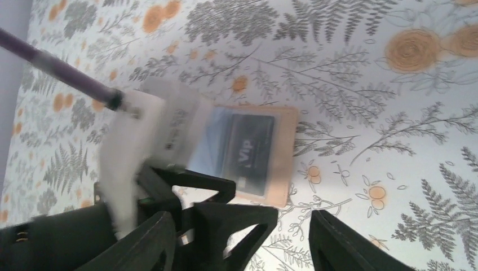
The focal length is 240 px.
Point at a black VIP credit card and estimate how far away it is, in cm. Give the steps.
Location: (249, 143)
Edge pixels: (243, 192), (252, 115)
Size in the image = √((252 - 243)² + (192 - 115)²) = 78 px
Physical size ≈ 8.8 cm
Distance from the camera = focal length · physical size / size in the image = 240 · 8.8 / 78 = 27.1 cm
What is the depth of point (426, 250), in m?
0.19
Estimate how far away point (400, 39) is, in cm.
21.9
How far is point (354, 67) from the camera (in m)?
0.23
